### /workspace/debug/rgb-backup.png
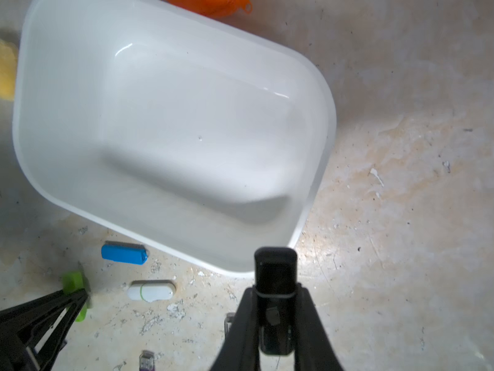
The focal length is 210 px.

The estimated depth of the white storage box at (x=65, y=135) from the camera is 23.3 cm.
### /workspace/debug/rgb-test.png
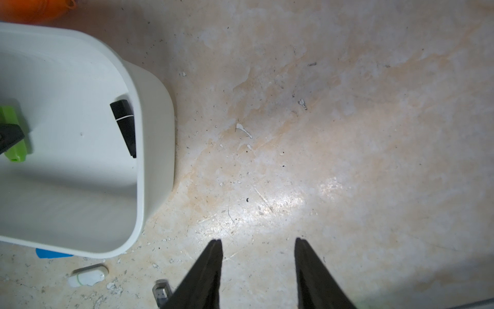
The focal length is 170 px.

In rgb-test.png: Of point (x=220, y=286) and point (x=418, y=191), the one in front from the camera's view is point (x=418, y=191).
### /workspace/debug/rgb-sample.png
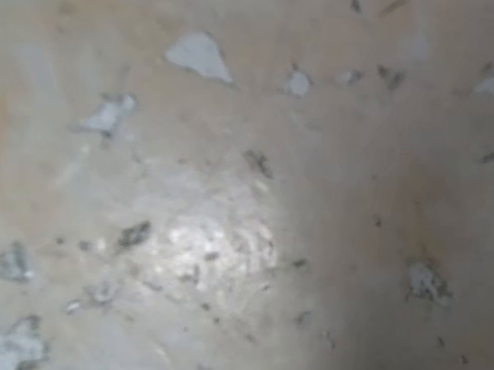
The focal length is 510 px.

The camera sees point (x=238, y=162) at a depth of 8.0 cm.
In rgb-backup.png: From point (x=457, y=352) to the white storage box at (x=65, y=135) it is 46.4 cm.
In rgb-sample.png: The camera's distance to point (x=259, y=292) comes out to 8.5 cm.
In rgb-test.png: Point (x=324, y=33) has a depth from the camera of 15.7 cm.
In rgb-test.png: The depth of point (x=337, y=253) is 19.5 cm.
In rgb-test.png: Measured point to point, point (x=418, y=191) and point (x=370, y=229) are 5.7 cm apart.
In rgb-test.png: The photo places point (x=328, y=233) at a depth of 19.2 cm.
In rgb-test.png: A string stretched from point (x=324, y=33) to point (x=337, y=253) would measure 21.3 cm.
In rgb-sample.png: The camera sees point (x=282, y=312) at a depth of 8.5 cm.
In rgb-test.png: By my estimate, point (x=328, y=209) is 18.7 cm from the camera.
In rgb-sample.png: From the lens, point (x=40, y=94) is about 8.4 cm away.
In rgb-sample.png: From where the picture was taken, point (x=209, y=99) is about 7.8 cm away.
